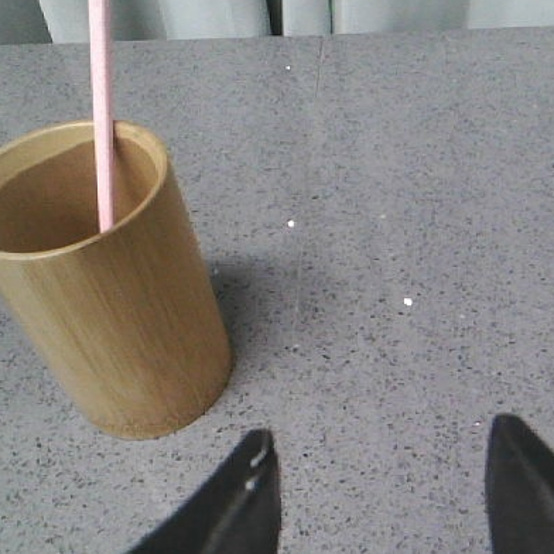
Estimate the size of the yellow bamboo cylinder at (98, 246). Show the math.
Physical size ≈ 14.4 cm
Edge pixels: (24, 138), (209, 405)
Apparent size = √((209 − 24)² + (405 − 138)²) = 325 px
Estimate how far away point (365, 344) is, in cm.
37.0
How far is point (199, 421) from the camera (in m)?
0.34
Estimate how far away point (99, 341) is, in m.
0.27
